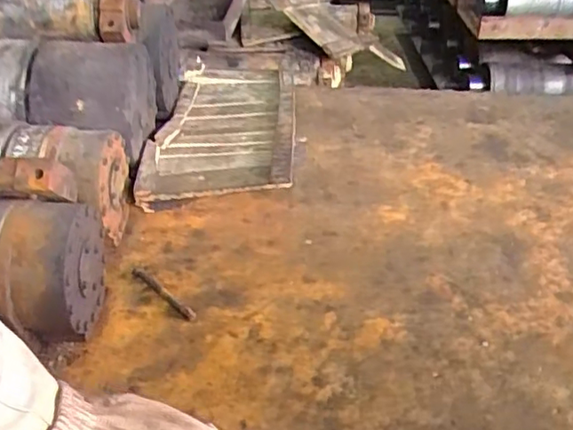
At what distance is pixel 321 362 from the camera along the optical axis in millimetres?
1049

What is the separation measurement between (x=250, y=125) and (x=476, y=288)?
636 millimetres

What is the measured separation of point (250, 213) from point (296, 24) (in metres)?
1.003

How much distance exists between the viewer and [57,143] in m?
1.116

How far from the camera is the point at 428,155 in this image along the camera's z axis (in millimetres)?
1541

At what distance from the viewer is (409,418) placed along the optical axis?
3.188ft

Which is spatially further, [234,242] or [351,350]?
[234,242]

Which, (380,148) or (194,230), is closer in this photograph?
(194,230)

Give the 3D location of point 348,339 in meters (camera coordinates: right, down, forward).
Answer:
(0.112, 0.225, 1.096)

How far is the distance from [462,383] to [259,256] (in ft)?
1.510

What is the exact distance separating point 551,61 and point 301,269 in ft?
5.938

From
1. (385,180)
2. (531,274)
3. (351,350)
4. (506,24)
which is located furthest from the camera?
(506,24)

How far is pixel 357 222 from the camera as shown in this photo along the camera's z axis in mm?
1348

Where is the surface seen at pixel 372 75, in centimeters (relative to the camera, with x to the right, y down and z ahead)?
(39.2, -63.7, 277.4)

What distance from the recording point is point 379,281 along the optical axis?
1.227 meters

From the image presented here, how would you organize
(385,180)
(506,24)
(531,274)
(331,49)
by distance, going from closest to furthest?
(531,274) → (385,180) → (331,49) → (506,24)

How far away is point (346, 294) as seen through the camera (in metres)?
1.194

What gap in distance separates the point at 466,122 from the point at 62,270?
3.967 ft

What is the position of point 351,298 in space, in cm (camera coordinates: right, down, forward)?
(12.6, 16.4, 118.7)

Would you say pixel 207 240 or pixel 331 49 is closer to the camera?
pixel 207 240

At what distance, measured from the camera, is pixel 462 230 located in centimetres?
134.1

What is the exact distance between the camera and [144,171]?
1.243 meters

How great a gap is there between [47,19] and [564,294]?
1209 millimetres
